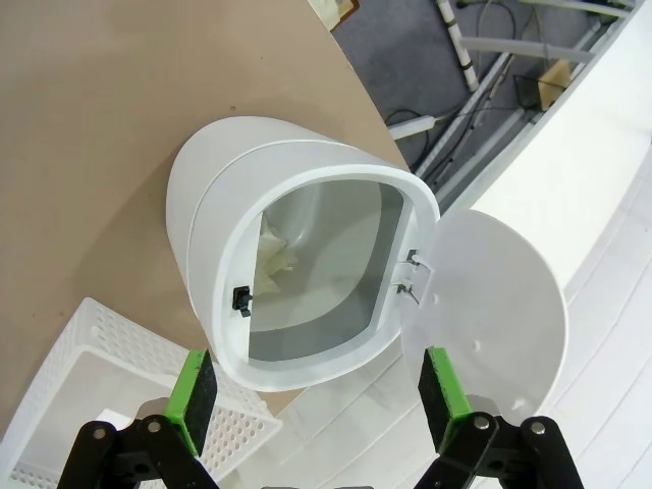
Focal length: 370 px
distance from camera to the surface at (605, 112): 0.567m
further back: the surface at (384, 251) or the surface at (426, 41): the surface at (426, 41)
the surface at (230, 122) vs the surface at (524, 290) nearer: the surface at (524, 290)
depth of the surface at (35, 207): 0.198m
the surface at (84, 241) depth value: 0.230m
distance between the surface at (35, 207) and the surface at (384, 251): 0.245m
